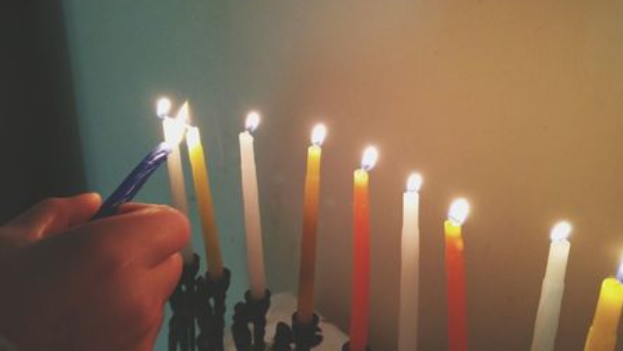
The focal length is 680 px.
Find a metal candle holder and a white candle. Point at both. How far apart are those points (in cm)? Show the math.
Metal candle holder: pixel (247, 319), depth ≈ 33.3 cm
White candle: pixel (252, 209), depth ≈ 32.6 cm
Difference across the image ≈ 5.5 cm
Depth difference = 33.3 − 32.6 = 0.7 cm
Straight-line distance = √(difference across the image² + depth difference²) = √(5.5² + 0.7²) = 5.5 cm
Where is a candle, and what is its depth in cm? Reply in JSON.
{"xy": [310, 227], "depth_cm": 30.7}
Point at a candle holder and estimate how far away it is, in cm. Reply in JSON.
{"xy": [211, 311], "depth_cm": 35.0}
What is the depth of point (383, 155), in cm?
37.4
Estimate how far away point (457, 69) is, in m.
0.335
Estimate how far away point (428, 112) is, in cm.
35.1
